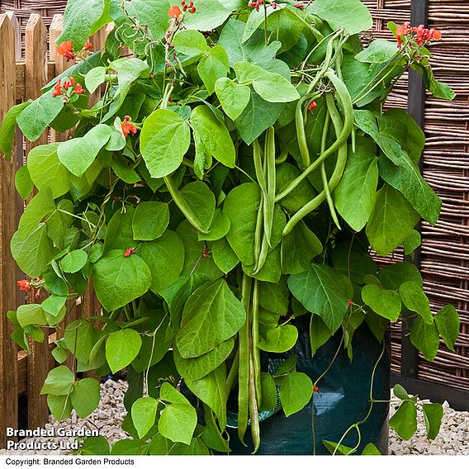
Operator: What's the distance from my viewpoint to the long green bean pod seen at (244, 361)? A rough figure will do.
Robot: Its depth is about 1.6 meters.
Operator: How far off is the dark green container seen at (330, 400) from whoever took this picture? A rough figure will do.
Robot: I'd say 1.7 meters.
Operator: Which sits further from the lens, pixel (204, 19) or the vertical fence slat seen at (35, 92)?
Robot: The farther one is the vertical fence slat seen at (35, 92).
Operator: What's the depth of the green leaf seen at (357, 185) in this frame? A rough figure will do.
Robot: About 1.6 meters from the camera.
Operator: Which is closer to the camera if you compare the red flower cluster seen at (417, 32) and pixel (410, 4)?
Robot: The red flower cluster seen at (417, 32), by the look of it.
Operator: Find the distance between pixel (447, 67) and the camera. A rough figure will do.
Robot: 2.5 meters from the camera.
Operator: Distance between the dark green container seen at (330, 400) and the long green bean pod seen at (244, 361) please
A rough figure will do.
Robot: approx 0.2 meters
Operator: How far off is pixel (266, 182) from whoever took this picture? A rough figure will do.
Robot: It's about 1.6 meters away.
